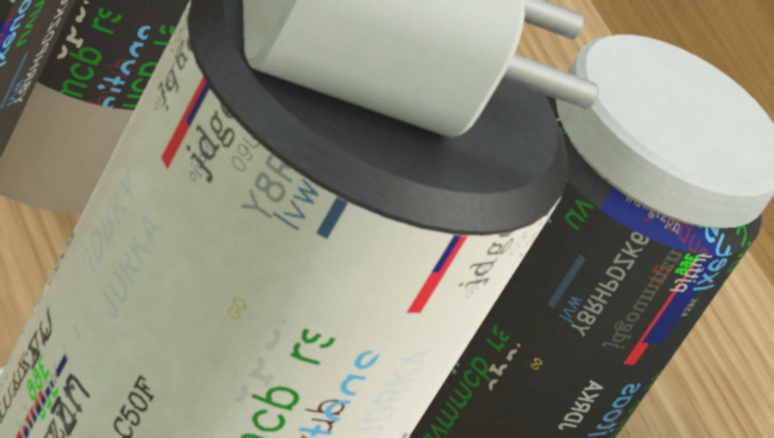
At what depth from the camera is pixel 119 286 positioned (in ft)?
1.35

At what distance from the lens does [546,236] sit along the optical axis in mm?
677

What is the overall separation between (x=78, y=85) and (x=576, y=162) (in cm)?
14.2

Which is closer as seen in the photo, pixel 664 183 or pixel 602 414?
pixel 664 183

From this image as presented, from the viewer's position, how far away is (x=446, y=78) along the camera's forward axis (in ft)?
1.27

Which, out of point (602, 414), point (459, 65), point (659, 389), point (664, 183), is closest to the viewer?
point (459, 65)

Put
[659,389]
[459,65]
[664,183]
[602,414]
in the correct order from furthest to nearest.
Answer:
1. [659,389]
2. [602,414]
3. [664,183]
4. [459,65]

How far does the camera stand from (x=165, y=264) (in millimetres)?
404

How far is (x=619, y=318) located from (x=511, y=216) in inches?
11.32

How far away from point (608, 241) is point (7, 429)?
0.26 metres

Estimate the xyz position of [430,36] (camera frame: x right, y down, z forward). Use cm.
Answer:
(0.6, -2.7, 38.3)

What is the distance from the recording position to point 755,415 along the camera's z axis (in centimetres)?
82.7

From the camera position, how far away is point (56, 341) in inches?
16.80

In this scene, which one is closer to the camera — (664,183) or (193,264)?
(193,264)

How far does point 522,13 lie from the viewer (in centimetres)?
38.8

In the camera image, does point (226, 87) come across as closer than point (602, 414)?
Yes

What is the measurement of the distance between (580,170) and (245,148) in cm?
29.0

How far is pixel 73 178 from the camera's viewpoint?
2.422 ft

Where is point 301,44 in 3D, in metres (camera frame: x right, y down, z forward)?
(-0.012, -0.026, 0.382)

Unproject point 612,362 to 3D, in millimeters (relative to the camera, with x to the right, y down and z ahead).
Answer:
(60, 38, 692)

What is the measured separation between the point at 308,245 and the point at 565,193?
0.937 ft

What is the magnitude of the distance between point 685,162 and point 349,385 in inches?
10.58

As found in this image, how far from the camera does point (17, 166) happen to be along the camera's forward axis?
2.407 feet
